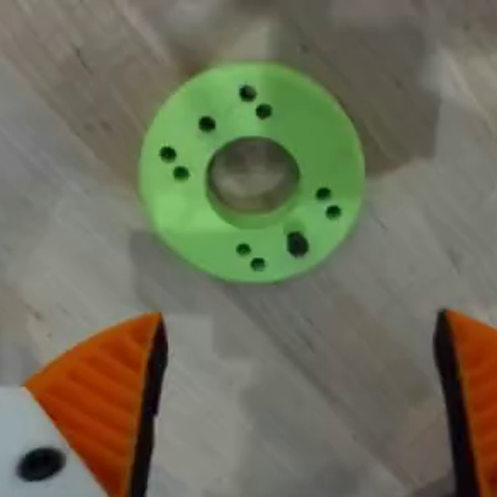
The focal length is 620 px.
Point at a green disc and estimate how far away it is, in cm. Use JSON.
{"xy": [246, 100], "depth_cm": 23.2}
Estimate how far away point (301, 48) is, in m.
0.24
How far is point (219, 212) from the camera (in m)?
0.25
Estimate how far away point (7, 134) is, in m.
0.25
